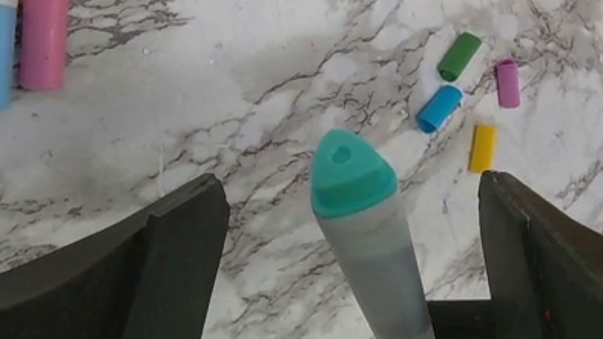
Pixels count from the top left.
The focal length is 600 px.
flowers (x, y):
Not visible
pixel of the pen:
[388, 289]
